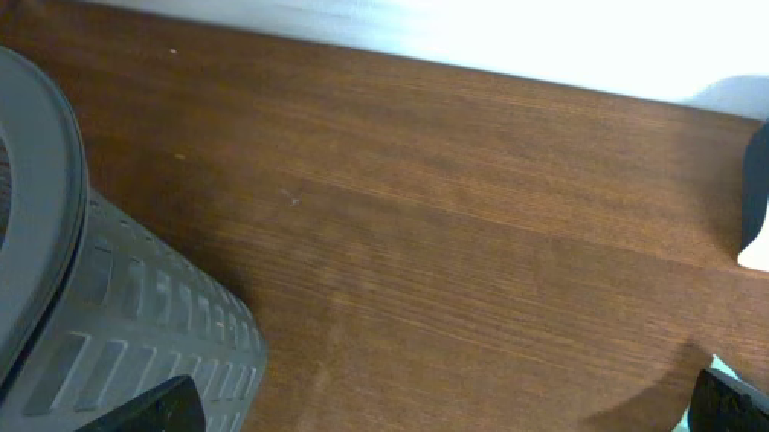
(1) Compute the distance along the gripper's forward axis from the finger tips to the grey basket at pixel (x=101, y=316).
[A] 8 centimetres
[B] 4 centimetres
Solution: [A] 8 centimetres
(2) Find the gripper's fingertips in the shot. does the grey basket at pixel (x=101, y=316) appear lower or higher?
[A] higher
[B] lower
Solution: [A] higher
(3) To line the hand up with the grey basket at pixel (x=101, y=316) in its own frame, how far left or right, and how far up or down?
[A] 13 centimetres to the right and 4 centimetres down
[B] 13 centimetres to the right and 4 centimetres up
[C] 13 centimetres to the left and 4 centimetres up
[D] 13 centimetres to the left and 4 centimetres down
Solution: [D] 13 centimetres to the left and 4 centimetres down
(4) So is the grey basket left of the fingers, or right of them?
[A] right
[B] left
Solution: [B] left
